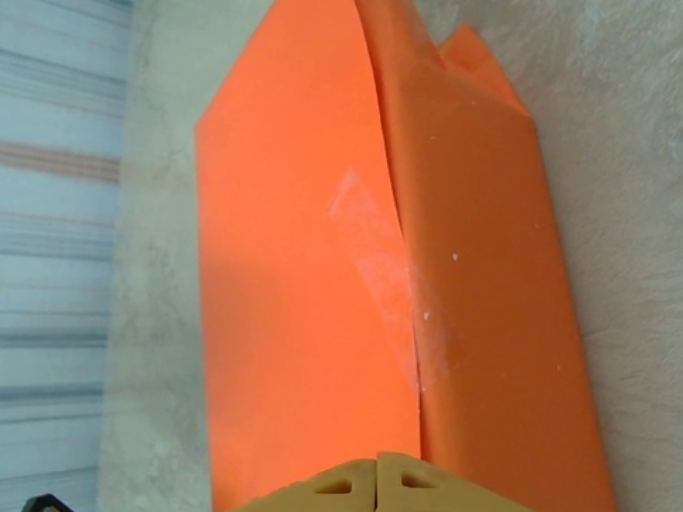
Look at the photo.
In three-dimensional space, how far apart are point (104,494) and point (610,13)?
72.9 cm

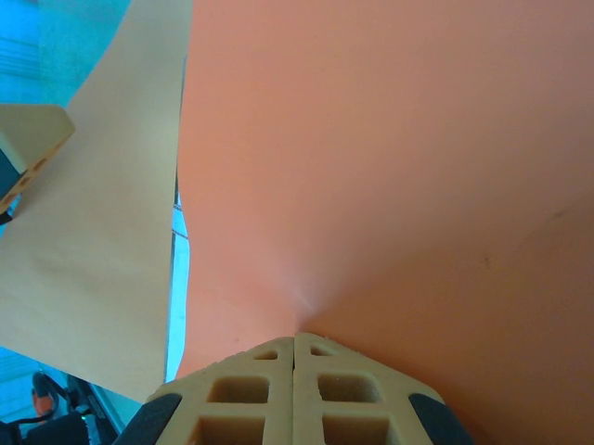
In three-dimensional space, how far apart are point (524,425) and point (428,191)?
5.0 cm

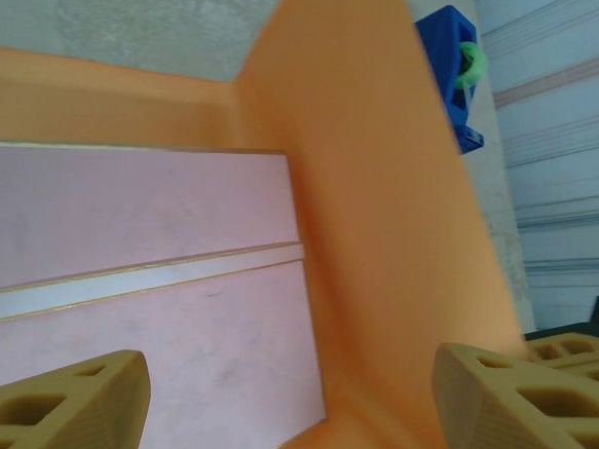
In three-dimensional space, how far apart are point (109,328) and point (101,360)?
7.0 cm

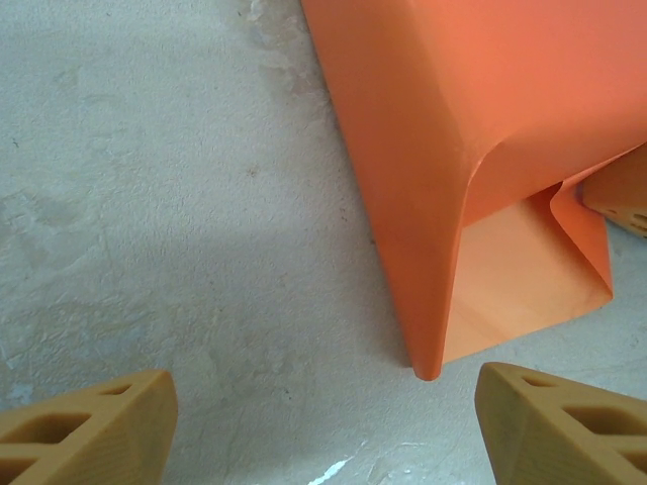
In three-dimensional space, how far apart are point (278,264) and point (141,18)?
12.5 cm

